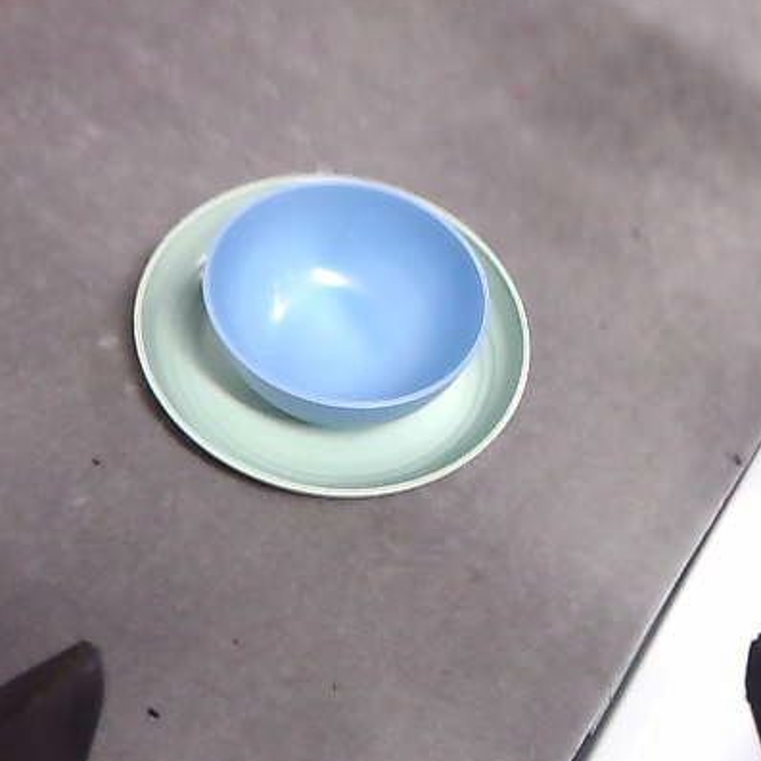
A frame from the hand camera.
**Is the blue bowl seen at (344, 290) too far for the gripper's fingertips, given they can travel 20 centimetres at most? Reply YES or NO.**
YES.

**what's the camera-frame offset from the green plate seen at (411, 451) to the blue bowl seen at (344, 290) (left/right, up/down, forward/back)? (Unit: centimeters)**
left by 3.8 / up by 8.8 / forward by 4.2

